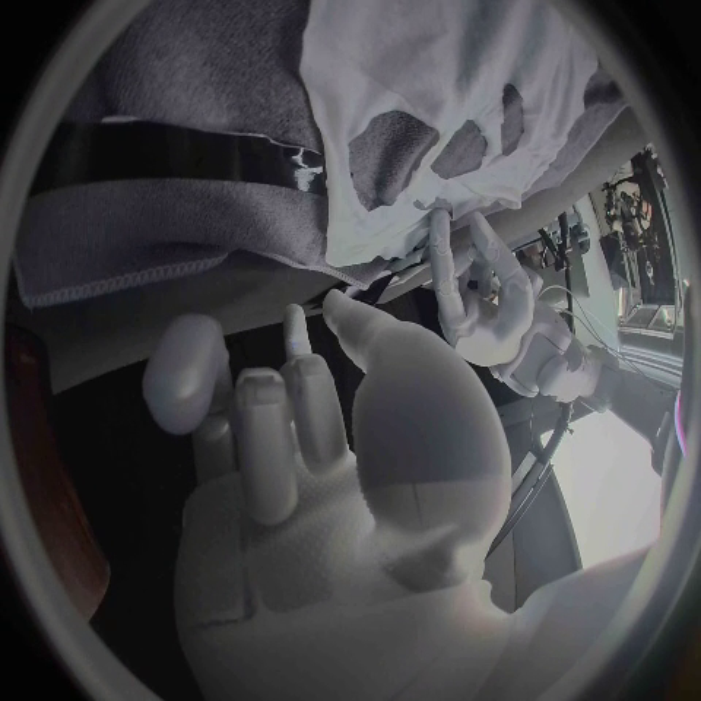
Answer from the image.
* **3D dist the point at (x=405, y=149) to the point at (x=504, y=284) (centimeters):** 12.8
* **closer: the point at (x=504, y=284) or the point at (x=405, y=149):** point at (x=405, y=149)
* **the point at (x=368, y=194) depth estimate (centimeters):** 9.1
